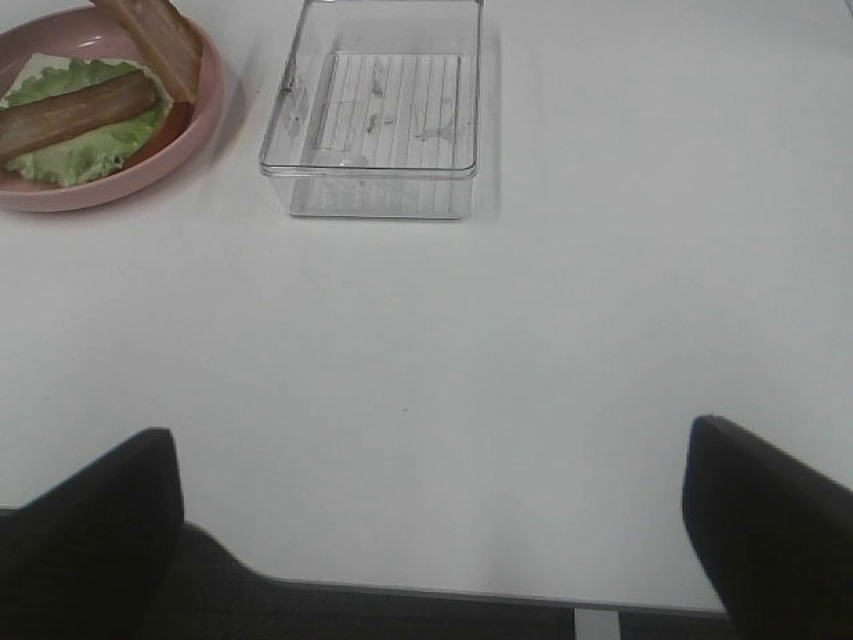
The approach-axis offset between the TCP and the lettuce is 13.7 inches.
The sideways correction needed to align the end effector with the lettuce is 8.4 inches to the left.
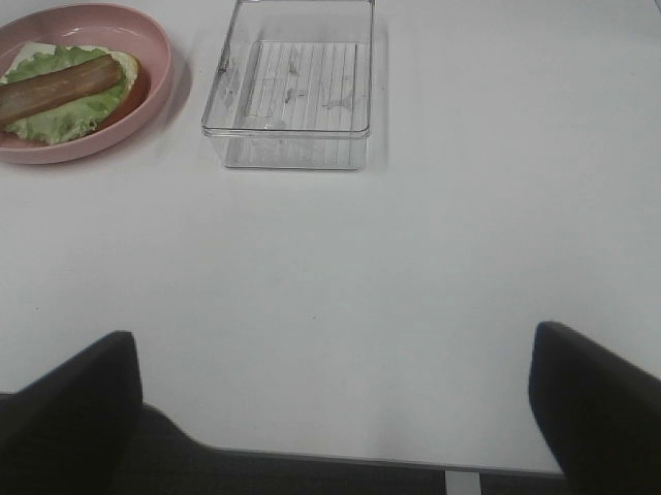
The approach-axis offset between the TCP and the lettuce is 13.6 inches.
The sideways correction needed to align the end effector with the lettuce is 8.7 inches to the left.
